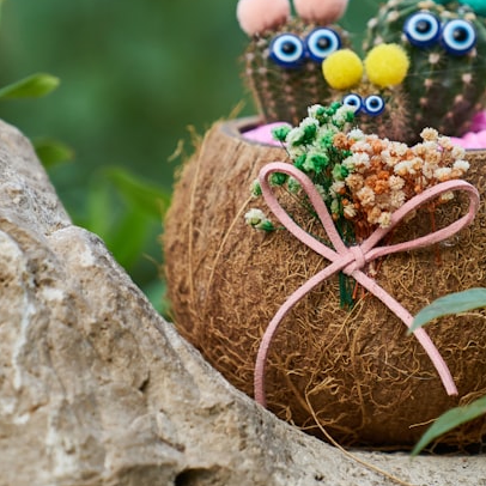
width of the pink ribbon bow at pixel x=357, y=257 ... 69 millimeters
